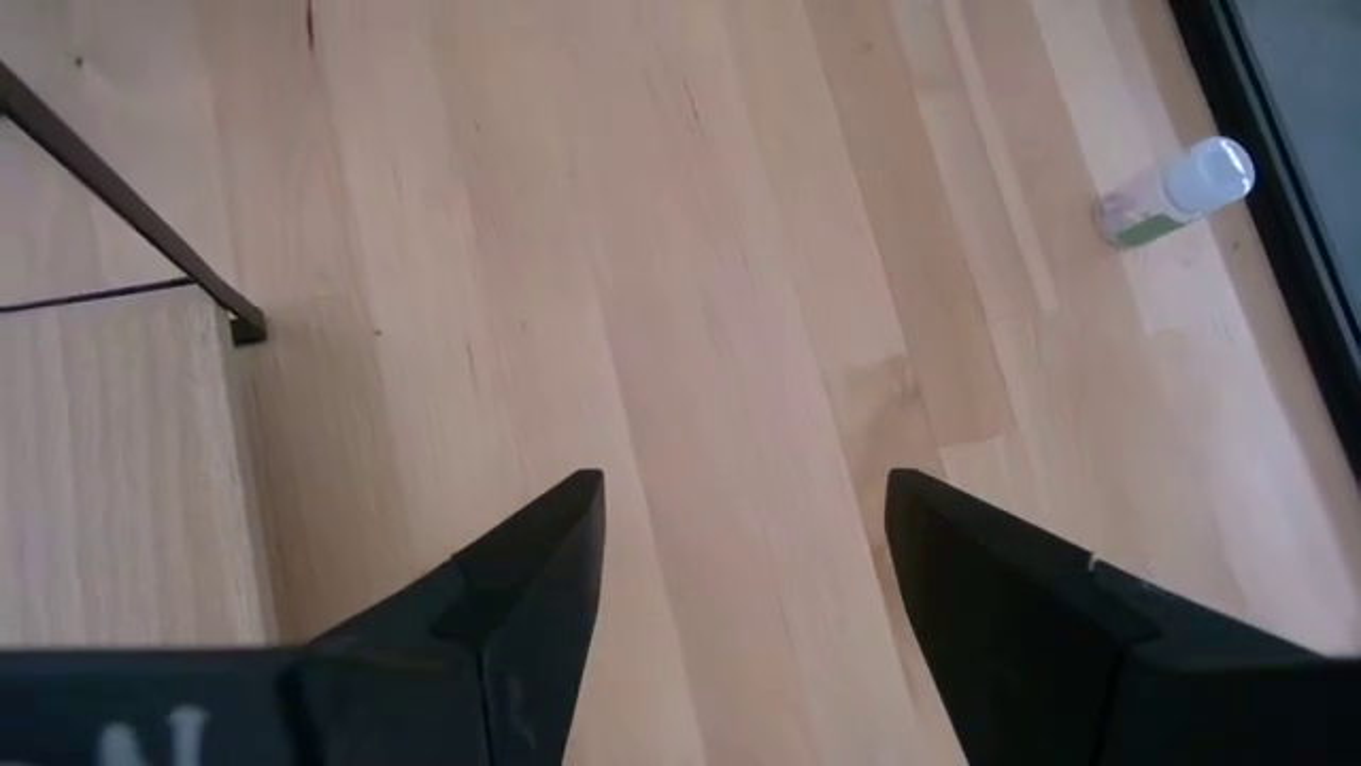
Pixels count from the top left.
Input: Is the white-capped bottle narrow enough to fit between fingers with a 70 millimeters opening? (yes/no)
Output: yes
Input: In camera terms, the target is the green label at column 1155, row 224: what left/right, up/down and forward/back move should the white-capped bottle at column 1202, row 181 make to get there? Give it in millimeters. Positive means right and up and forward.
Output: [-4, -14, +26]
